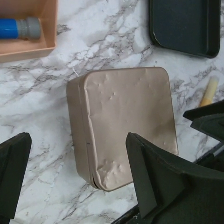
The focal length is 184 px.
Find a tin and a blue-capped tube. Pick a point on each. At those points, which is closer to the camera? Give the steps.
Tin: pixel (127, 121), depth ≈ 29.2 cm
Blue-capped tube: pixel (15, 28), depth ≈ 25.6 cm
Depths: 25.6 < 29.2
Answer: blue-capped tube
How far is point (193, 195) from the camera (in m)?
0.058
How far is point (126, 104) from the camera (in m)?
0.293
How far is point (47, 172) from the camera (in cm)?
30.6
